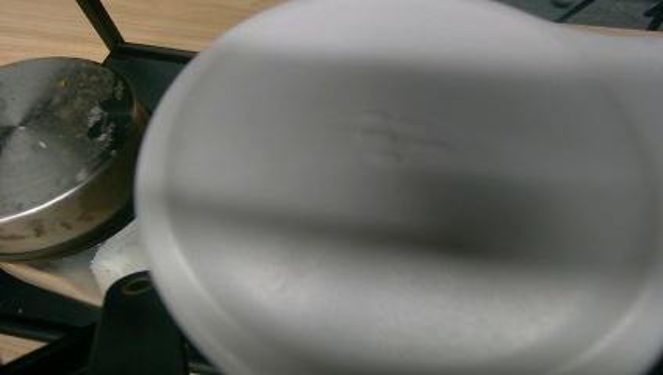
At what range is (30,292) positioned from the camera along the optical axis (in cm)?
17.7

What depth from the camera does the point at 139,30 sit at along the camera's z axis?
30.7 centimetres

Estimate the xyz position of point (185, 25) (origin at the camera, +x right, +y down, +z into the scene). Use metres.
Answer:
(-0.136, -0.150, 0.315)

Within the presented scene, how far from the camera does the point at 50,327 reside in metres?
0.17

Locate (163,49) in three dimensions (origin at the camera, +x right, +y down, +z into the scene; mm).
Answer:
(-139, -114, 280)

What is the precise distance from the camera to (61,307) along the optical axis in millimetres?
174

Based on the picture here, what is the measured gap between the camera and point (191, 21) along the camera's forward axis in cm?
31.9

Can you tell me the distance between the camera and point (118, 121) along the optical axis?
10.3cm

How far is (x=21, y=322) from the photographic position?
0.560ft

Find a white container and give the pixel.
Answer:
(405,188)

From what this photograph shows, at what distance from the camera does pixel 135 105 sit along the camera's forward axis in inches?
4.18
